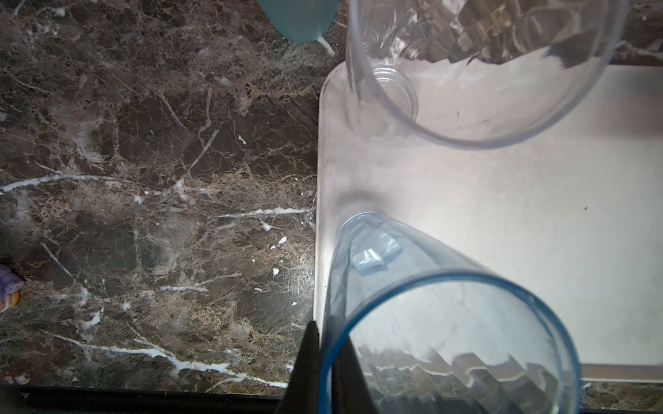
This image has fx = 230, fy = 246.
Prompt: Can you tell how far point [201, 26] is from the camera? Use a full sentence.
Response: Relative to the camera, point [201, 26] sits at a depth of 20.4 centimeters.

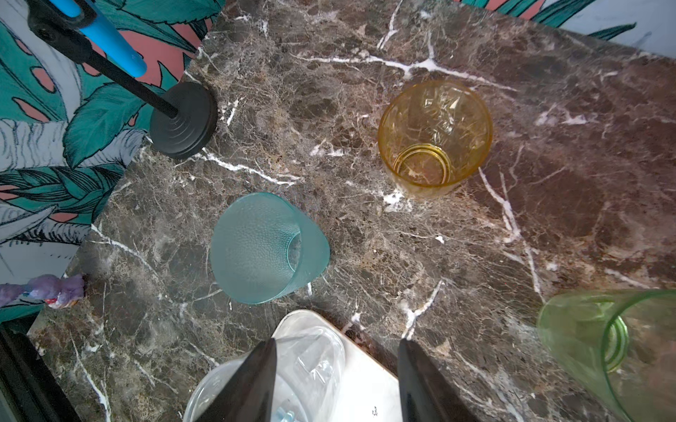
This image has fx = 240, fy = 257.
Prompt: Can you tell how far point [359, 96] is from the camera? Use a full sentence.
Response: Relative to the camera, point [359, 96] sits at a depth of 30.7 centimeters.

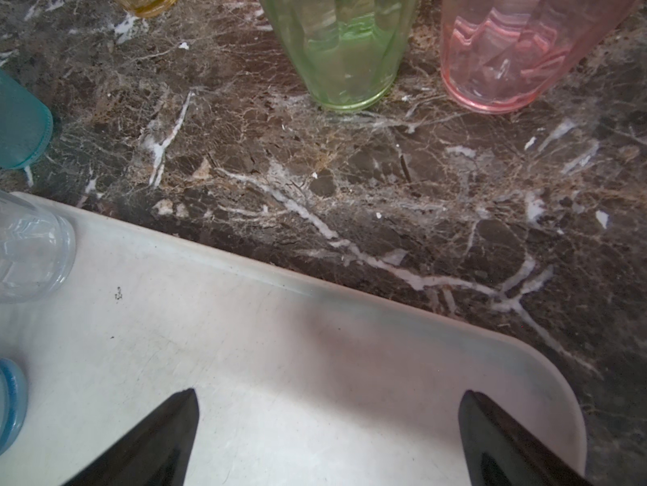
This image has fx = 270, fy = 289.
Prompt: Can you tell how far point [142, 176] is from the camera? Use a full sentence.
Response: Relative to the camera, point [142, 176] sits at a depth of 19.8 centimeters.

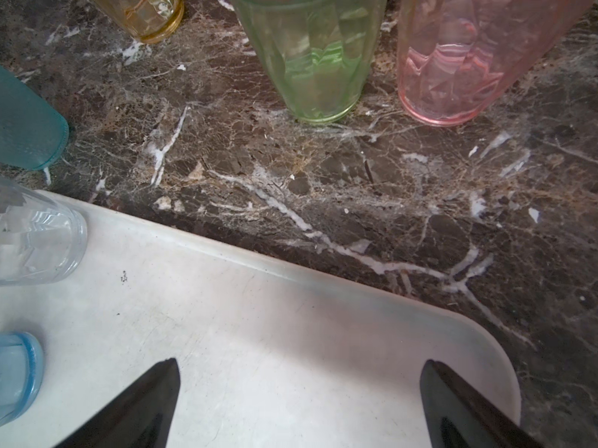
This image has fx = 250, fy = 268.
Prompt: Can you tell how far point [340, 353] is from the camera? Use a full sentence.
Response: Relative to the camera, point [340, 353] sits at a depth of 14.9 centimeters.

